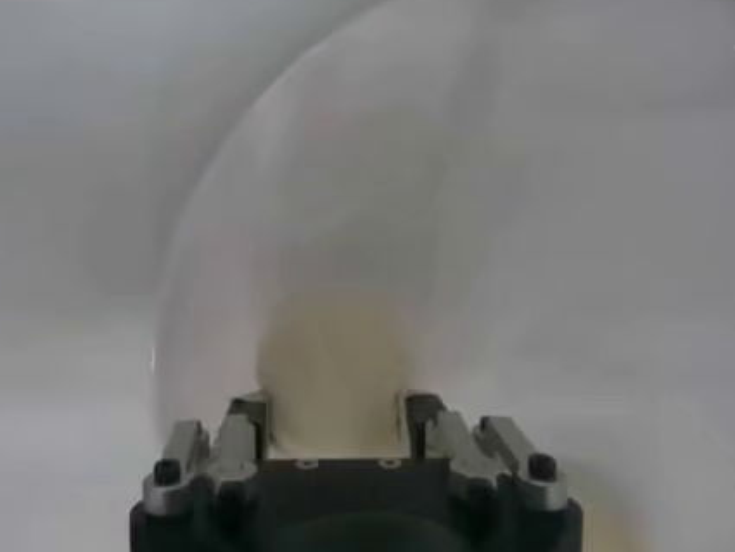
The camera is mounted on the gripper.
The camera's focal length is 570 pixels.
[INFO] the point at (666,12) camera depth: 8.4 inches
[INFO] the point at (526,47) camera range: 8.7 inches
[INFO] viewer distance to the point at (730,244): 9.8 inches
